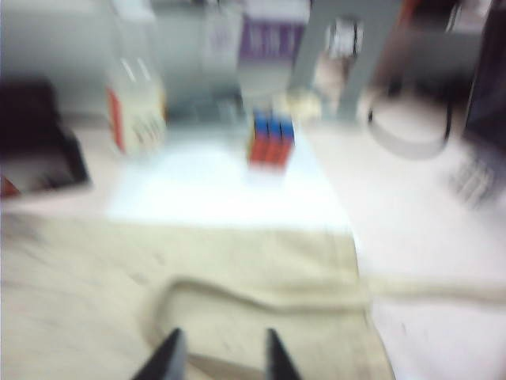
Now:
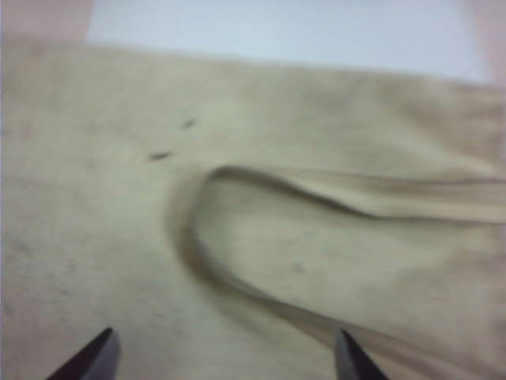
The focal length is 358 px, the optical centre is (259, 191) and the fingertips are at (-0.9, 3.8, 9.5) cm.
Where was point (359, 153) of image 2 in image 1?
[267, 270]
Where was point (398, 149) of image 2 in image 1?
[292, 267]
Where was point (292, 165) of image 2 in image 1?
[223, 279]
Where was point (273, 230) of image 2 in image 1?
[211, 321]
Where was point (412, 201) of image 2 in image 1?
[302, 297]
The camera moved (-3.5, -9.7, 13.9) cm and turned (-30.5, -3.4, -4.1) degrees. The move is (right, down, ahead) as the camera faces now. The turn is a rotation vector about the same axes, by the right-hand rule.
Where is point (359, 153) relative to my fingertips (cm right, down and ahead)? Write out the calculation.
In image 1: (267, 270)
Lens distortion: small
With the camera's turn undone = (267, 270) rotated by (30.5, 3.4, 4.1) degrees = (291, 76)
Shift in y = 76 - 153 = -77 px
Pixels from centre = 76 - 191 = -115 px
Depth = (focal length * move down - pixels from centre * move ahead) / shift = (358 * (-9.7) - (-115) * 13.9) / (-77) = (-3472.6 - (-1598.5)) / (-77) = -1874.1 / (-77) = 24.3 cm
Right of the camera = (x - centre x) * depth / focal length = (359 - 259) * 24.3 / 358 = 6.8 cm
Down from the camera = (y - centre y) * depth / focal length = (153 - 191) * 24.3 / 358 = -2.6 cm
From the fingertips = (right, down, depth) - fingertips = (6.8, -2.6, 24.3) - (-0.9, 3.8, 9.5) = (7.7, -6.4, 14.8) cm
Between the fingers? no
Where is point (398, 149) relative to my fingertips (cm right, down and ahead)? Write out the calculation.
In image 1: (292, 267)
Lens distortion: small
With the camera's turn undone = (292, 267) rotated by (30.5, 3.4, 4.1) degrees = (317, 74)
Shift in x = 317 - 398 = -81 px
Pixels from centre = 317 - 259 = 58 px
Depth = (focal length * move right - pixels from centre * move ahead) / shift = (358 * (-3.5) - 58 * 13.9) / (-81) = (-1253 - 806.2) / (-81) = -2059.2 / (-81) = 25.4 cm
Right of the camera = (x - centre x) * depth / focal length = (398 - 259) * 25.4 / 358 = 9.9 cm
Down from the camera = (y - centre y) * depth / focal length = (149 - 191) * 25.4 / 358 = -3.0 cm
From the fingertips = (right, down, depth) - fingertips = (9.9, -3.0, 25.4) - (-0.9, 3.8, 9.5) = (10.8, -6.8, 15.9) cm
Between the fingers? no
